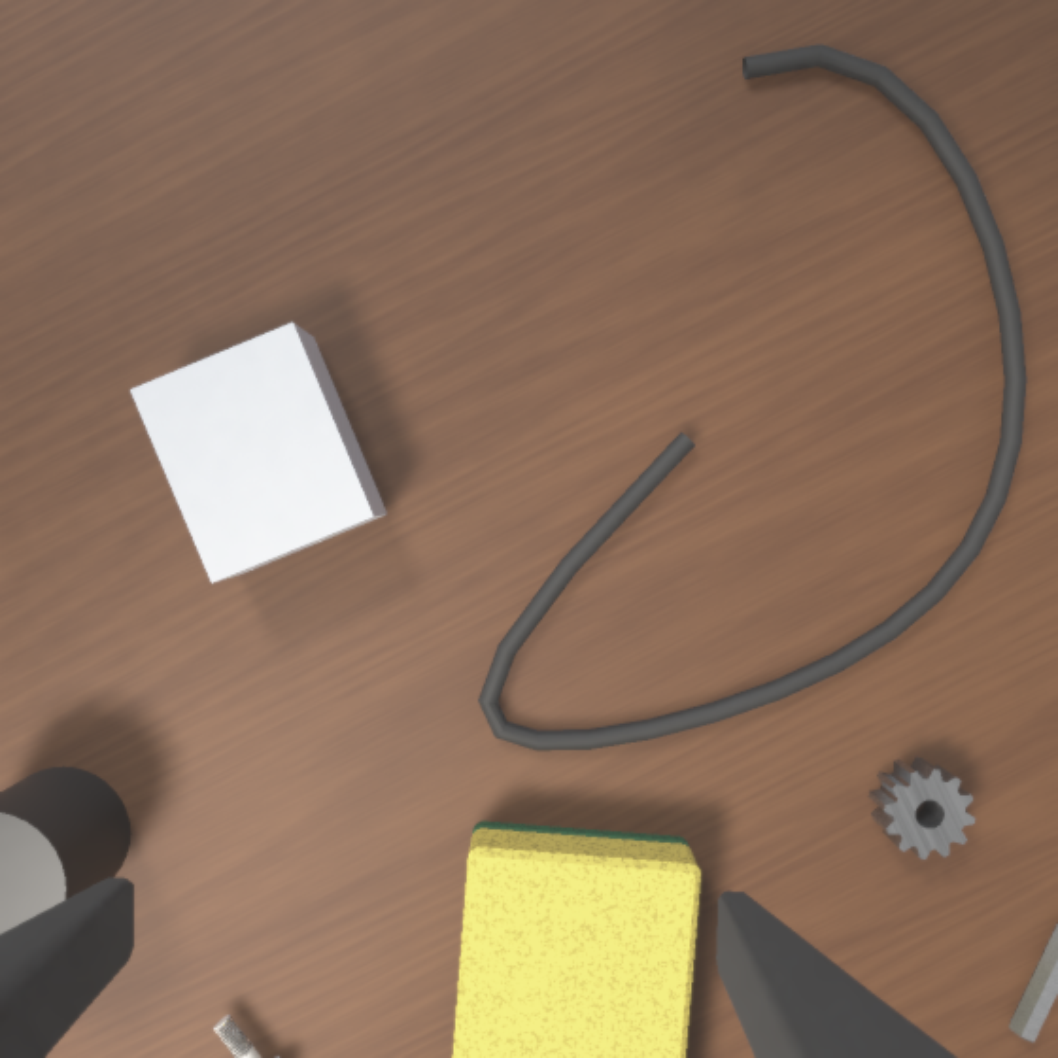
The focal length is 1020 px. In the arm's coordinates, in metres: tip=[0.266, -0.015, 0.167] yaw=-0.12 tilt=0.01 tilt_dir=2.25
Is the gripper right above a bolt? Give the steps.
Bolt: at (235, 1040)
Where the gripper would land: (492, 652)
Offset right in the image: about -0.075 m
Offset up in the image: about -0.119 m
Image right, in the arm's axes = (cos(yaw), sin(yaw)) = (cos(-0.12), sin(-0.12)) = (0.993, -0.120)
Image up, in the arm's axes = (-sin(yaw), cos(yaw)) = (0.120, 0.993)
Move = offset right * image right + offset up * image up = -0.075 * (0.993, -0.120) + (-0.119) * (0.120, 0.993) = (-0.089, -0.109) m
New position = tip + move = (0.266, -0.015) + (-0.089, -0.109) = (0.177, -0.124) m
Distance to move = sqrt((-0.089)^2 + (-0.109)^2) = 0.141 m
Lined up (within 0.02 m)? 0.141 >= 0.02, so no
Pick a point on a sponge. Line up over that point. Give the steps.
Sponge: at (577, 943)
Where the gripper would land: (492, 652)
Offset right in the image: about 0.027 m
Offset up in the image: about -0.079 m
Image right, in the arm's axes = (cos(yaw), sin(yaw)) = (cos(-0.12), sin(-0.12)) = (0.993, -0.120)
Image up, in the arm's axes = (-sin(yaw), cos(yaw)) = (0.120, 0.993)
Move = offset right * image right + offset up * image up = 0.027 * (0.993, -0.120) + (-0.079) * (0.120, 0.993) = (0.017, -0.082) m
New position = tip + move = (0.266, -0.015) + (0.017, -0.082) = (0.283, -0.097) m
Distance to move = sqrt(0.017^2 + (-0.082)^2) = 0.084 m
Already lined up (within 0.02 m)? 0.084 >= 0.02, so no
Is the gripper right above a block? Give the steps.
Block: at (259, 452)
Where the gripper would land: (492, 652)
Offset right in the image: about -0.064 m
Offset up in the image: about 0.059 m
Image right, in the arm's axes = (cos(yaw), sin(yaw)) = (cos(-0.12), sin(-0.12)) = (0.993, -0.120)
Image up, in the arm's axes = (-sin(yaw), cos(yaw)) = (0.120, 0.993)
Move = offset right * image right + offset up * image up = -0.064 * (0.993, -0.120) + 0.059 * (0.120, 0.993) = (-0.056, 0.066) m
New position = tip + move = (0.266, -0.015) + (-0.056, 0.066) = (0.210, 0.051) m
Distance to move = sqrt((-0.056)^2 + 0.066^2) = 0.087 m
Lined up (within 0.02 m)? 0.087 >= 0.02, so no
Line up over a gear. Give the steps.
Gear: at (934, 815)
Where the gripper would land: (492, 652)
Offset right in the image: about 0.134 m
Offset up in the image: about -0.045 m
Image right, in the arm's axes = (cos(yaw), sin(yaw)) = (cos(-0.12), sin(-0.12)) = (0.993, -0.120)
Image up, in the arm's axes = (-sin(yaw), cos(yaw)) = (0.120, 0.993)
Move = offset right * image right + offset up * image up = 0.134 * (0.993, -0.120) + (-0.045) * (0.120, 0.993) = (0.128, -0.061) m
New position = tip + move = (0.266, -0.015) + (0.128, -0.061) = (0.394, -0.076) m
Distance to move = sqrt(0.128^2 + (-0.061)^2) = 0.142 m
Already lined up (within 0.02 m)? 0.142 >= 0.02, so no
